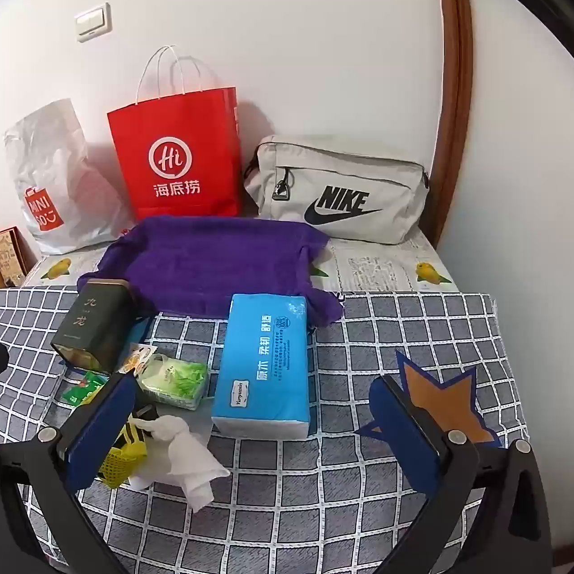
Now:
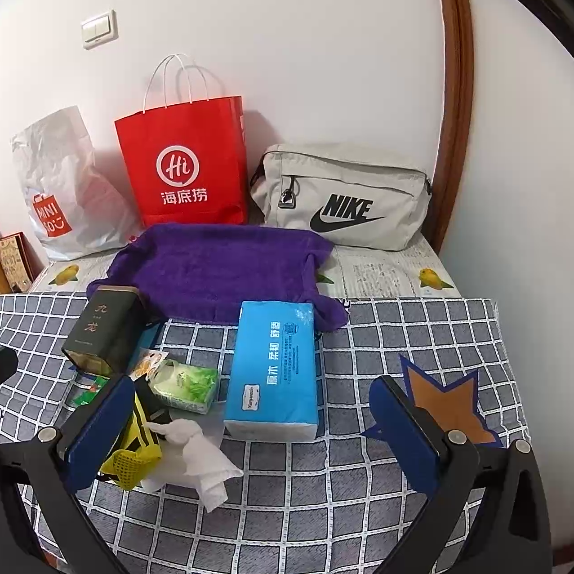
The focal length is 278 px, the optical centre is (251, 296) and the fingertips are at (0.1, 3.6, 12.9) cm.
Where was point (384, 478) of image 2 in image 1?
[378, 478]
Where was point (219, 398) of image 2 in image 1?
[208, 394]
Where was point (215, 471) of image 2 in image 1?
[200, 471]
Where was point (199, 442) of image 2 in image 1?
[185, 440]
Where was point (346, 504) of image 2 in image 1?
[339, 504]
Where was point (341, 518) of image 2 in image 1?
[333, 519]
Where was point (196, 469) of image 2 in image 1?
[181, 468]
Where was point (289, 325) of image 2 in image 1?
[280, 319]
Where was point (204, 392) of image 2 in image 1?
[193, 388]
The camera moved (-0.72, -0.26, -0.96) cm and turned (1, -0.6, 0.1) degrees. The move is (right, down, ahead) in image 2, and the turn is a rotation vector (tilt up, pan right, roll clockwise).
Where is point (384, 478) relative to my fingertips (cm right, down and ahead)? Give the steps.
In image 1: (378, 478)
Lens distortion: too large to triangulate
Depth ≈ 20.9 cm
Right of the camera ≈ 13.2 cm
Down from the camera ≈ 18.1 cm
From the fingertips = (right, down, depth) - fingertips = (13.2, 18.1, 20.9) - (0.1, 3.6, 12.9) = (13.1, 14.5, 8.0) cm
If I closed now, would that point be between the fingertips? no
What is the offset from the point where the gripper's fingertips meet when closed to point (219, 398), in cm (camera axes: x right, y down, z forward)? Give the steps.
In image 1: (208, 394)
Lens distortion: small
Corrected for the turn = (208, 394) rotated by (-1, 0.6, -0.1) degrees = (211, 399)
Parallax in x = 211 - 219 = -8 px, too small to triangulate
Depth ≈ 30.8 cm
Right of the camera ≈ -3.8 cm
Down from the camera ≈ 11.9 cm
From the fingertips = (right, down, depth) - fingertips = (-3.8, 11.9, 30.8) - (0.1, 3.6, 12.9) = (-3.9, 8.3, 17.9) cm
If I closed now, would that point be between the fingertips? no
